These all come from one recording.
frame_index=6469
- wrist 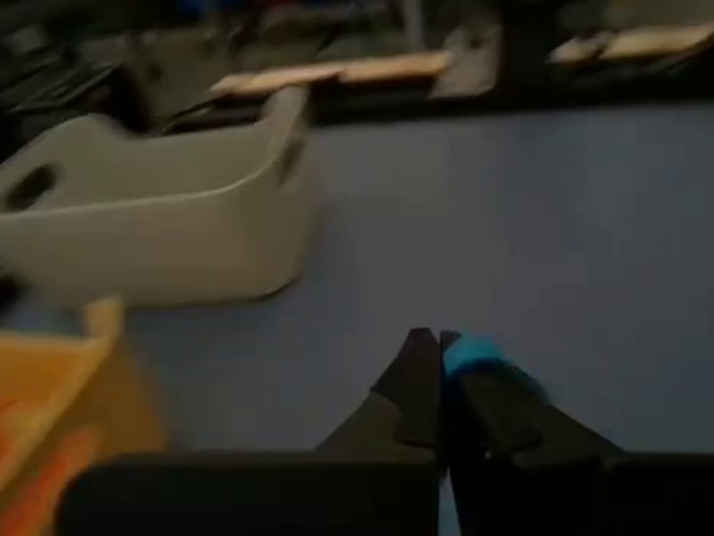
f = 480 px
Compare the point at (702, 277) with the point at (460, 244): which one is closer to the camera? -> The point at (702, 277)
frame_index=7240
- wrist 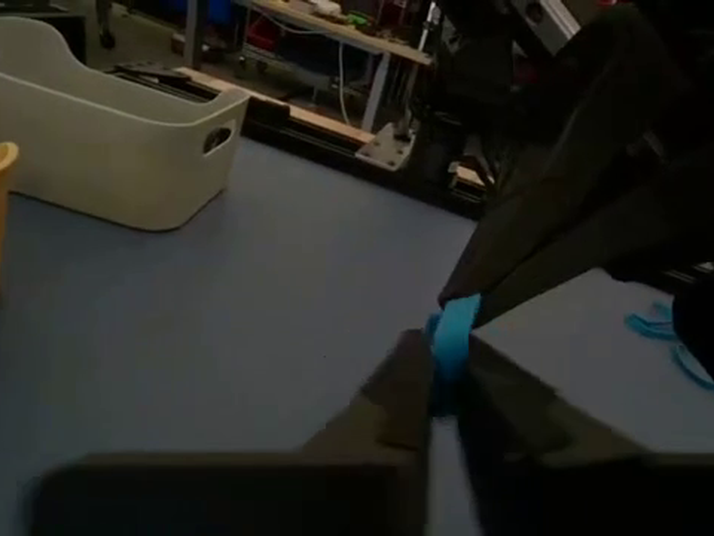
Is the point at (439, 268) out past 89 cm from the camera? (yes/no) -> No
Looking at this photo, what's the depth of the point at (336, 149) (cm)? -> 54.4 cm
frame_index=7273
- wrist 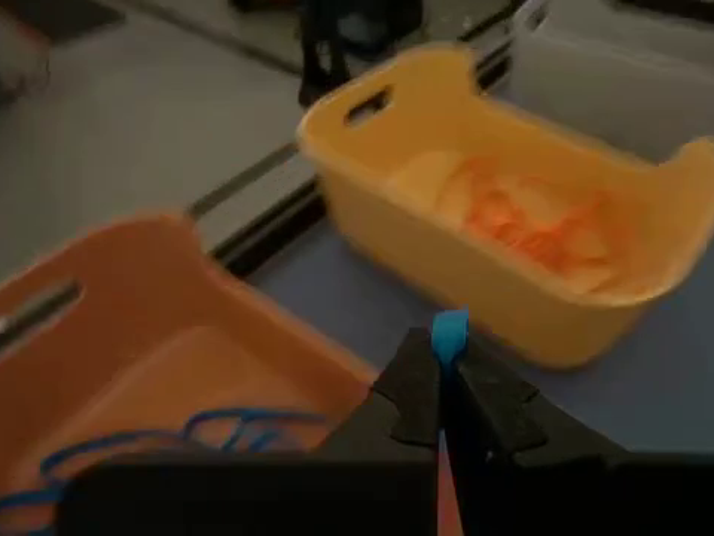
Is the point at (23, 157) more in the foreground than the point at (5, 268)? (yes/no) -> No
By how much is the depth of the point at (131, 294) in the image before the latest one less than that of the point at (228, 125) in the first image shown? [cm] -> 21.7 cm
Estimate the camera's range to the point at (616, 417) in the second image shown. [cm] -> 30.1 cm
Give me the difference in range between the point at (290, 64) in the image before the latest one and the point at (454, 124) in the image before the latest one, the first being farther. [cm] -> 249.5 cm
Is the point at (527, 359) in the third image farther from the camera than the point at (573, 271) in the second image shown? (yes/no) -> Yes
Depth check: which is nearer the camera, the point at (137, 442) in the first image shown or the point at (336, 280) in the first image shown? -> The point at (137, 442) in the first image shown
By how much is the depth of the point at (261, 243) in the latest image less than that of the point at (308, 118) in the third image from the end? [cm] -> 18.7 cm
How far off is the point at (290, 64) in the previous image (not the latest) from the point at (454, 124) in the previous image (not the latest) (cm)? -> 276.8 cm
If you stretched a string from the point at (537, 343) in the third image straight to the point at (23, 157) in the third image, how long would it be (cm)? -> 222.4 cm
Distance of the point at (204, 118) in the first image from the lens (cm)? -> 51.5 cm
